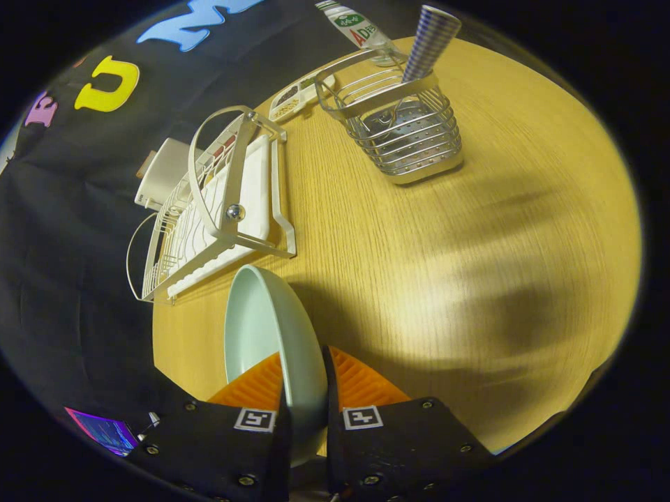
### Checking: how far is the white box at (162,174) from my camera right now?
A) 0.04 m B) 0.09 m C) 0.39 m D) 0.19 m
C

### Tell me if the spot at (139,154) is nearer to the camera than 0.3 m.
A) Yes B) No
B

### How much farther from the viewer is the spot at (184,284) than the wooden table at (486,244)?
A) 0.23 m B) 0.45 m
A

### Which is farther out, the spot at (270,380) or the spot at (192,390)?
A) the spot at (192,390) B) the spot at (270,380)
A

